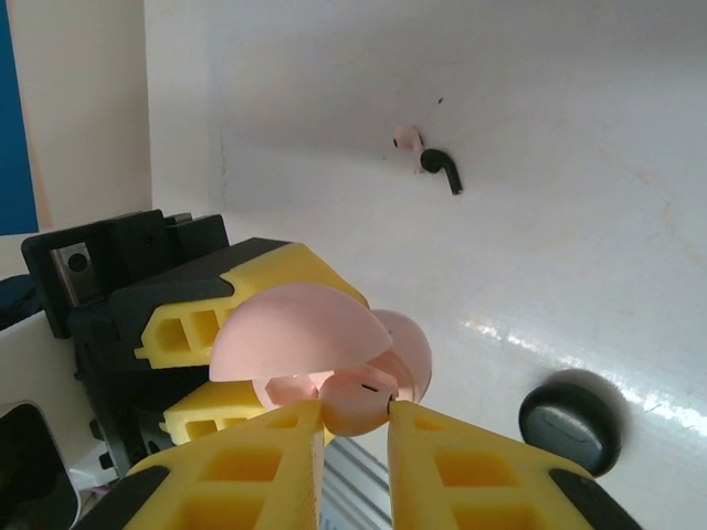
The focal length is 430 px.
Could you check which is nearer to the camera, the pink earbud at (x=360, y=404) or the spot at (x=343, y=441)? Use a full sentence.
Of the pink earbud at (x=360, y=404) and the spot at (x=343, y=441), the shallower in depth is the pink earbud at (x=360, y=404).

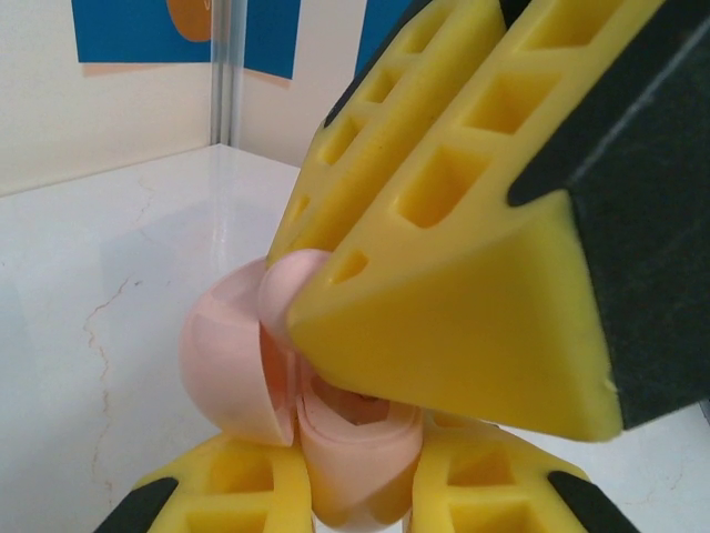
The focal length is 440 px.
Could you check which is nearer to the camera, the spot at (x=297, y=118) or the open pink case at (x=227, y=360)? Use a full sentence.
Of the spot at (x=297, y=118) and the open pink case at (x=227, y=360), the shallower in depth is the open pink case at (x=227, y=360).

